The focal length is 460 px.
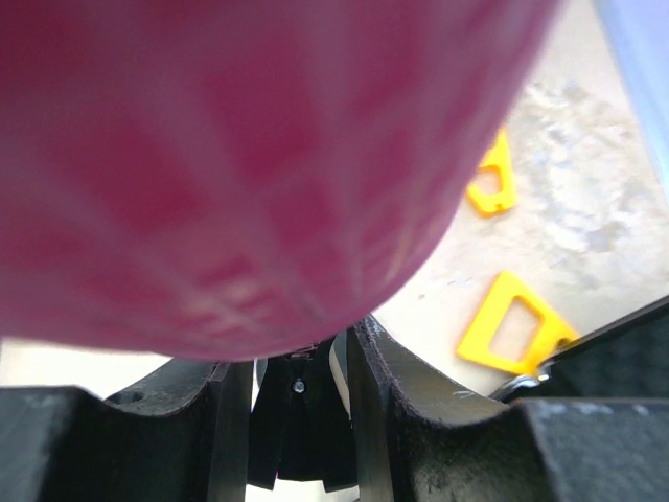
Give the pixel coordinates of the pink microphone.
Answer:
[168, 156]

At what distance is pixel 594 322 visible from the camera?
0.449 meters

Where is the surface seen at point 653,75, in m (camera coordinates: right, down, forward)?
(0.365, -0.201, 0.542)

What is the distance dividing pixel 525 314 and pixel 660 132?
27.4cm

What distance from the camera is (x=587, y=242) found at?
0.478 meters

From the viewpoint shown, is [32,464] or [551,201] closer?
[32,464]

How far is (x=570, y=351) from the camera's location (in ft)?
1.217

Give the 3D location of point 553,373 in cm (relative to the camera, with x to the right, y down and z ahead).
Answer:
(18.2, 10.3, 38.8)

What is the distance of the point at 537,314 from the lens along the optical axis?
44.3 centimetres

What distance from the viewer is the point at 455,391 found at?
0.081 meters

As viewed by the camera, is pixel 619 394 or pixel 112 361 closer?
pixel 619 394

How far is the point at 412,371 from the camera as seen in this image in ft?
0.301

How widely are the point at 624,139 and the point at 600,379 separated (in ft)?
0.966

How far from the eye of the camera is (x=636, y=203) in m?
0.494

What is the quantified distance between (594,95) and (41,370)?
26.34 inches

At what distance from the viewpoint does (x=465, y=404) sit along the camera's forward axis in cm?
7.4

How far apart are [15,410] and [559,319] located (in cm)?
46.7

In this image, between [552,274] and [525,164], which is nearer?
[552,274]
